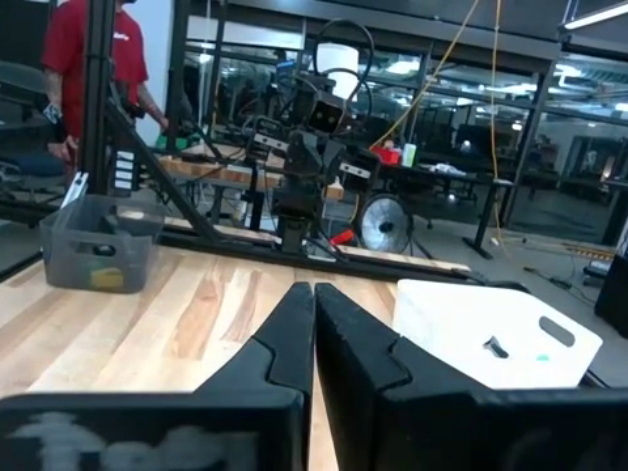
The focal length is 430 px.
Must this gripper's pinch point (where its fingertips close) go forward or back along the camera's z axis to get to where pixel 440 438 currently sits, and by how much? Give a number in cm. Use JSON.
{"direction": "back", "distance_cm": 6.3}

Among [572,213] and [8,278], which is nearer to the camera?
[8,278]

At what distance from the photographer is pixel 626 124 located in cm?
474.1

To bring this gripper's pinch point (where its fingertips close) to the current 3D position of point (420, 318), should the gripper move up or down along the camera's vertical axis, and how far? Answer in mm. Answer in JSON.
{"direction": "down", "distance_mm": 72}

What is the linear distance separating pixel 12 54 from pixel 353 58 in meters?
3.85

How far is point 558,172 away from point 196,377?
5.30 metres

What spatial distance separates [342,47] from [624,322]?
3.50 metres

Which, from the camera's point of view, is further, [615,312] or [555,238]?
[555,238]

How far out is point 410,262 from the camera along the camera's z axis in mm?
879

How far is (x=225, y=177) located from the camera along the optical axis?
1.73 m

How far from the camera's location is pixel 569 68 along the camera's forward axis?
4633 mm

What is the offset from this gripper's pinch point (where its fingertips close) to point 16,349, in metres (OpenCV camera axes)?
(-0.290, 0.093, 0.279)

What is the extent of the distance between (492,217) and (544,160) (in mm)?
810

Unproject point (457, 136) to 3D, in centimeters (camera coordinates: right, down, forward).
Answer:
(151.1, -105.3, 463.8)

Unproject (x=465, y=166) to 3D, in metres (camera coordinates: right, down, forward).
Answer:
(1.621, -0.745, 4.727)

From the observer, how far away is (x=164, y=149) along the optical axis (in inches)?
74.02

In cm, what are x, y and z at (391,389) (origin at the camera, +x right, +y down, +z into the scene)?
(1.1, 2.2, 6.1)

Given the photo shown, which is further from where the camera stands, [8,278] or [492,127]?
[492,127]

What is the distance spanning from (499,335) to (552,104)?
496.6 cm

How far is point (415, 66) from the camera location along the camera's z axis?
4.38 meters

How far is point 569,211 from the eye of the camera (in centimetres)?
496.2

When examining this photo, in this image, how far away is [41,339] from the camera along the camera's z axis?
41.2cm

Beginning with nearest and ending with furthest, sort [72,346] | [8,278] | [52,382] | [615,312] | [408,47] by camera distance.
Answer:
[52,382], [72,346], [8,278], [615,312], [408,47]

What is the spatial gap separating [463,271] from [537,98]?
447.7 centimetres

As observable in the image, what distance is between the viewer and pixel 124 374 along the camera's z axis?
39.0cm

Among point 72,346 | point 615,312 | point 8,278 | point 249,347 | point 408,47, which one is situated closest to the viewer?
point 249,347

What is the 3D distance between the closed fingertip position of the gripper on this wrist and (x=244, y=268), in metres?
0.61
